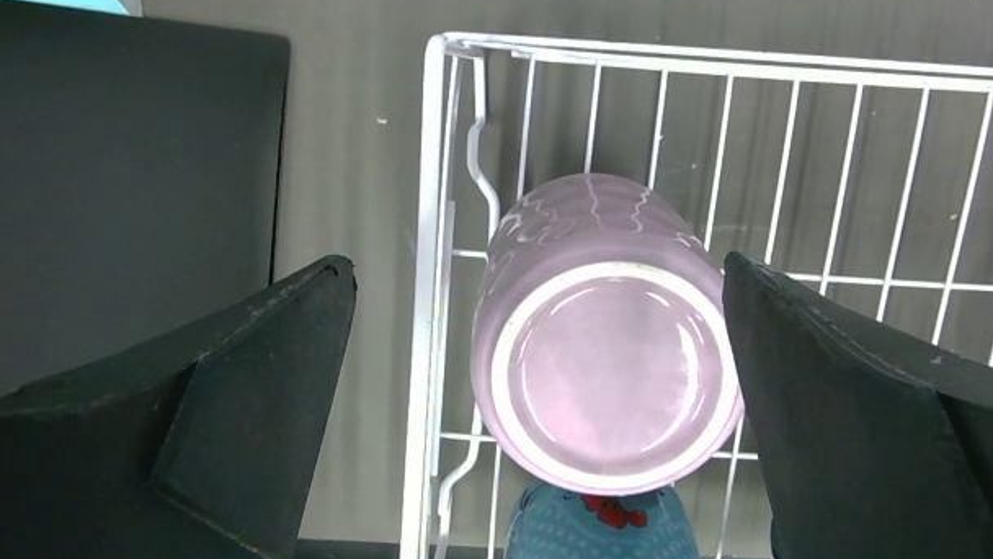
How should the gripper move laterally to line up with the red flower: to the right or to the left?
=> right
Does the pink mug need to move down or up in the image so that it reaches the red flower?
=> down
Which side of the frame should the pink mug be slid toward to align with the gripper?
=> left
